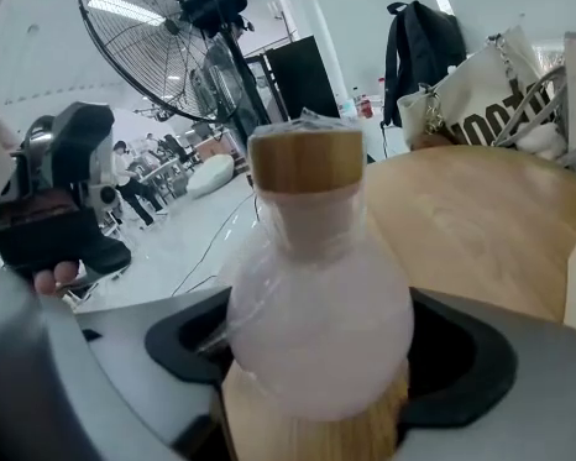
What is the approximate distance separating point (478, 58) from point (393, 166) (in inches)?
11.19

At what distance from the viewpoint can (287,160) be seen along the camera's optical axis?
0.177 feet

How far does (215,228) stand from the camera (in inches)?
71.14

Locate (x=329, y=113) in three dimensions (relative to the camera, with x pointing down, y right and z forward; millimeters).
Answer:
(-856, 277, 1174)

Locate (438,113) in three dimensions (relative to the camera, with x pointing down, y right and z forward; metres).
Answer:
(-0.207, 0.265, 0.225)

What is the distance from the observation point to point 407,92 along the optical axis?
487 millimetres

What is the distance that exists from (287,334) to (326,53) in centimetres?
255.8

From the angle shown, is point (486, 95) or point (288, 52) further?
point (288, 52)

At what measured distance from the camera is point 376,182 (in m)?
0.257

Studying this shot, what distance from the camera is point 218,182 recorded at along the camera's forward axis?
9.633 feet

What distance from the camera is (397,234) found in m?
0.167

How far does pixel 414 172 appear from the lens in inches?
9.10

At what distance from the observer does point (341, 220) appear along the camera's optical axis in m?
0.060

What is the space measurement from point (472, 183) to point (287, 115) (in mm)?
1347

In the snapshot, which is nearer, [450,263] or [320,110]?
[450,263]

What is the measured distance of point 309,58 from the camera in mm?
936

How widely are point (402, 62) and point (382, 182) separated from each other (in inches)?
24.68

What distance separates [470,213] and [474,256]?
58mm

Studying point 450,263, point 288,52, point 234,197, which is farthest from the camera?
point 234,197

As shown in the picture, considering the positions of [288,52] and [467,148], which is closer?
[467,148]

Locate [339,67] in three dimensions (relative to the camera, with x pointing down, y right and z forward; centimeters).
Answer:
(-179.9, 49.3, 154.1)

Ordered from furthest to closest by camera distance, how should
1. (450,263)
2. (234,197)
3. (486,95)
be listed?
(234,197)
(486,95)
(450,263)

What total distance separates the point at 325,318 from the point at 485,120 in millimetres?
433
